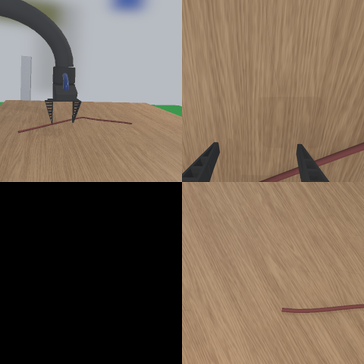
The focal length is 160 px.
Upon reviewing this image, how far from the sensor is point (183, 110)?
0.514 ft

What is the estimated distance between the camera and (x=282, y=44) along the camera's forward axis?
130mm

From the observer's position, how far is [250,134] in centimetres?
16.8

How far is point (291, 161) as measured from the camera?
0.183m

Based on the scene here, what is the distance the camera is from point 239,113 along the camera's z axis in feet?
0.518

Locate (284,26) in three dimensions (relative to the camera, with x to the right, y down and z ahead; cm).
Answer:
(0.8, -4.9, 12.5)

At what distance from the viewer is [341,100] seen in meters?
0.151

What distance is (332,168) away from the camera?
18.7 cm

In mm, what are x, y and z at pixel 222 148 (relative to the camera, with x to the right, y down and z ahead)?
(-55, 63, 177)

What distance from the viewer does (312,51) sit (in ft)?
0.434

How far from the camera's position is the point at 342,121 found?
0.161 meters

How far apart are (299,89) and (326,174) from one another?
0.372ft

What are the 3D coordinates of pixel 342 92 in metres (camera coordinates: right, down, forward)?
(0.061, 0.002, 0.148)

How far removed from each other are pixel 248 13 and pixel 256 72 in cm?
4.6
